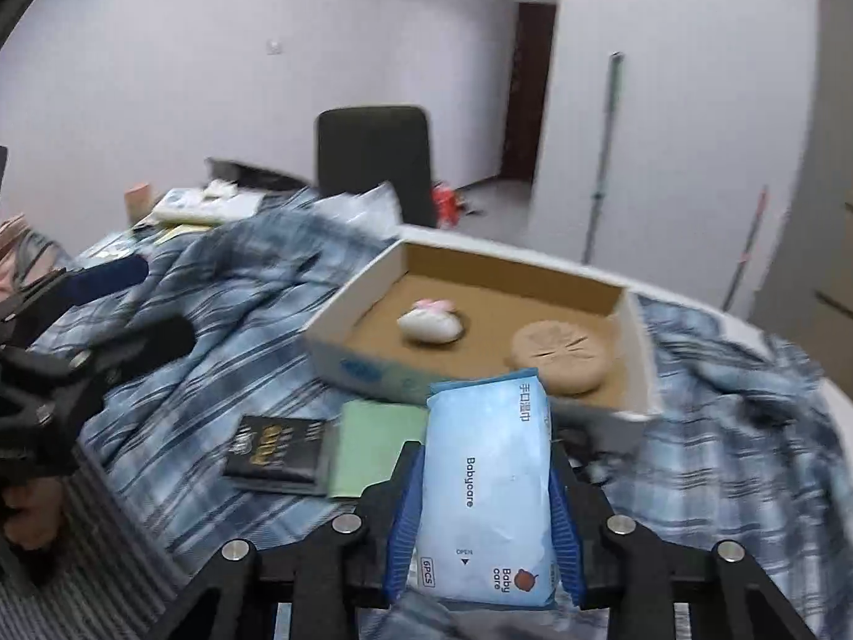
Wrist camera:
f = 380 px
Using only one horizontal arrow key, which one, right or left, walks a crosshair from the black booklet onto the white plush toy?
Right.
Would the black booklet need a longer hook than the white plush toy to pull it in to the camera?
No.
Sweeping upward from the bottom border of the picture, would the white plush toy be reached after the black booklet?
Yes.
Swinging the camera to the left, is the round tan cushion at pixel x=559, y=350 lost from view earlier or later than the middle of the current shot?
Earlier.
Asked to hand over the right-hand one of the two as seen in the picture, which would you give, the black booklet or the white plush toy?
The white plush toy.
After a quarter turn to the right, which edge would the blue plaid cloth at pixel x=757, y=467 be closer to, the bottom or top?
Bottom.
